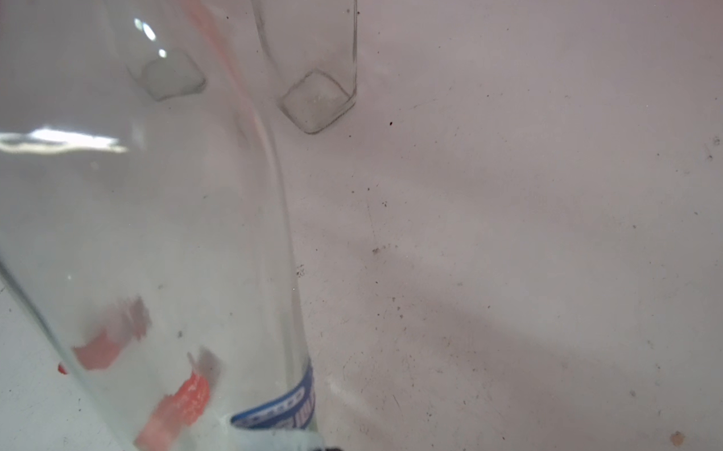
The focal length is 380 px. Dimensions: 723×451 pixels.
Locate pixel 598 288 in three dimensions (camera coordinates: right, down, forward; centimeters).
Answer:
(14.8, 3.9, 25.4)

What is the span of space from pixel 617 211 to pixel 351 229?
0.600 ft

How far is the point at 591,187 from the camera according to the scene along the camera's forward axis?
0.948 ft

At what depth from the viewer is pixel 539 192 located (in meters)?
0.286

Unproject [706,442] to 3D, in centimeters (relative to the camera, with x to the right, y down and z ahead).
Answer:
(18.4, 11.0, 21.6)

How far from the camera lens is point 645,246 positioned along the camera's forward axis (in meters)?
0.268

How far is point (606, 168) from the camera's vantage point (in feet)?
0.971

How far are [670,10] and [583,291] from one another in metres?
0.274

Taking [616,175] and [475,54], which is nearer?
[616,175]

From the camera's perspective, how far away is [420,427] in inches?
8.41

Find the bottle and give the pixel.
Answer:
(131, 210)

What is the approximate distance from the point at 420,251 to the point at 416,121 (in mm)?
106

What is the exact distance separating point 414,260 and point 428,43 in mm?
197

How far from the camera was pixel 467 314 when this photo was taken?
24.4 centimetres

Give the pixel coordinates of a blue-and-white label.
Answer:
(279,433)

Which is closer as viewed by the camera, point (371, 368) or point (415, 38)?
point (371, 368)

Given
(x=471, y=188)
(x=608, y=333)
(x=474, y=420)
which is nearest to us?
(x=474, y=420)

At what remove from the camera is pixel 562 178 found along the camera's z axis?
292 millimetres

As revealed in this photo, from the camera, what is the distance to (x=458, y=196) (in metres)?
0.284
